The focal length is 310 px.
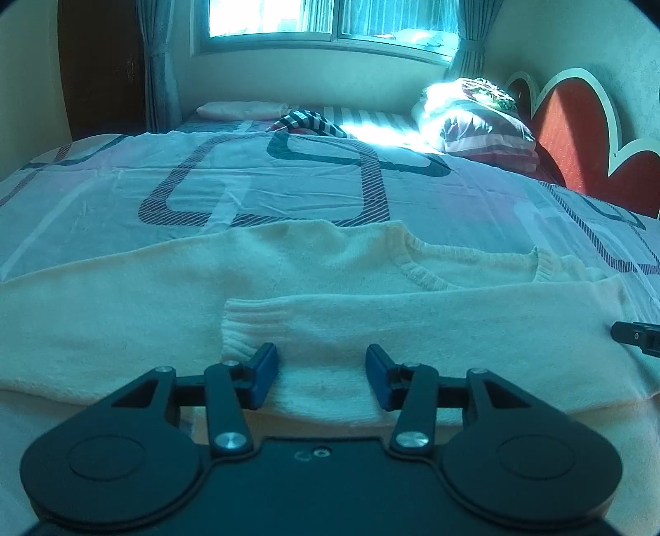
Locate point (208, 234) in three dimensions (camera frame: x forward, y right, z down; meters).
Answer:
(0.245, -0.096, -0.038)

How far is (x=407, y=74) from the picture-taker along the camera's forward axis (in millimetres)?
1520

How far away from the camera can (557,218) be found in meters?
0.329

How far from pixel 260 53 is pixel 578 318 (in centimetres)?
196.3

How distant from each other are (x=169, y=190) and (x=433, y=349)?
0.987 feet

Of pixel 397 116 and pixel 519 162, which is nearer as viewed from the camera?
pixel 519 162

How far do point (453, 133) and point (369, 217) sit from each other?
1176 mm

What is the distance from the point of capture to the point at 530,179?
1.377 feet

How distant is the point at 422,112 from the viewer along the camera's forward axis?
143.7 cm

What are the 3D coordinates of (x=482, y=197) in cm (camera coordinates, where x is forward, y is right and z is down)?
(33.5, 19.8, -10.2)

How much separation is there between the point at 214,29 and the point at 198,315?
2.164 m

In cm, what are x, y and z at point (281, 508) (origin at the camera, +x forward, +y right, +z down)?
(4.2, -0.7, 4.0)

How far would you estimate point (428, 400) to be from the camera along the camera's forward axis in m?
0.078

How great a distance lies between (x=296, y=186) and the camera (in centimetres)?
31.5

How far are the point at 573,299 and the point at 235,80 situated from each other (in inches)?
78.18

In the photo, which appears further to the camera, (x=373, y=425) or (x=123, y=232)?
(x=123, y=232)

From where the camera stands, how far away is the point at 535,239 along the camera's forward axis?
282 millimetres

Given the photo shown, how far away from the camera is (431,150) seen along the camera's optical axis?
1.201 meters

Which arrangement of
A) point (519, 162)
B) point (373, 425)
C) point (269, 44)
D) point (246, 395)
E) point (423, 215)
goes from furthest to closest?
point (269, 44) > point (519, 162) > point (423, 215) > point (373, 425) > point (246, 395)

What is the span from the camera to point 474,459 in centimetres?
5.0

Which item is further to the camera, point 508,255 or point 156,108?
point 156,108

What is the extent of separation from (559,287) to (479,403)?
217 mm

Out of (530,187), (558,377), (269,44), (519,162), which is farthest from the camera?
(269,44)
